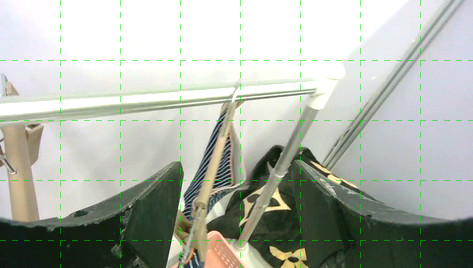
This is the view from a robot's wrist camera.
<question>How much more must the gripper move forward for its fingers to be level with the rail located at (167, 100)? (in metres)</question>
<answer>0.074 meters</answer>
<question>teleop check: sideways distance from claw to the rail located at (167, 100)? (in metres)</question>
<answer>Left 0.060 meters</answer>
